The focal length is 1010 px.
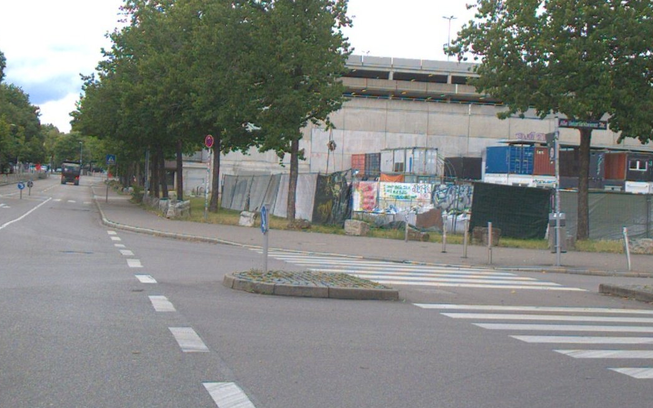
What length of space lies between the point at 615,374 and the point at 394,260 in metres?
14.3

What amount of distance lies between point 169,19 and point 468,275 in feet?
84.3

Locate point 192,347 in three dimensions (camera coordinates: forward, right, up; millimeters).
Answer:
(9215, -1235, -1264)

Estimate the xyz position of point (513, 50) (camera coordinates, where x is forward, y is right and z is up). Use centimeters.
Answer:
(3011, 547, 431)

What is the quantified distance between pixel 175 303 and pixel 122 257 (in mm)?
7674

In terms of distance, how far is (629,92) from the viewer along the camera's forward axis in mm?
28439

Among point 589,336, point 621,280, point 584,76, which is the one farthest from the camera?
point 584,76

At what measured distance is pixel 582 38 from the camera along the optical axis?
30503 mm

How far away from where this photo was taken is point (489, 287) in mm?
17706

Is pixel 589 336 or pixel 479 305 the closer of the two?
pixel 589 336

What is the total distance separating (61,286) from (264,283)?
2.89 m

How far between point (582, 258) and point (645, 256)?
2.62 m

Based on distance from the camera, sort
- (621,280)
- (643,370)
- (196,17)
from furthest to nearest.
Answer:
(196,17), (621,280), (643,370)

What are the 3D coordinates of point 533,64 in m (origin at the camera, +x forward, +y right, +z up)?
(30.74, 6.16, 4.00)

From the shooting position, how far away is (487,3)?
31.1m

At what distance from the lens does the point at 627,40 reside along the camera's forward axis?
29314 millimetres

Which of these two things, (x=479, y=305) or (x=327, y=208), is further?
(x=327, y=208)

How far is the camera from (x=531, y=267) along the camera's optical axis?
22479mm

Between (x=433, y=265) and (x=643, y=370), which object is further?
(x=433, y=265)

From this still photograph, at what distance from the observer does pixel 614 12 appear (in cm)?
2901

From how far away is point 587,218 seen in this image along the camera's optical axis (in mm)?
32212

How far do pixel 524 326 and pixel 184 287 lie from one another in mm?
5138

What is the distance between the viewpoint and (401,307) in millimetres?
13264
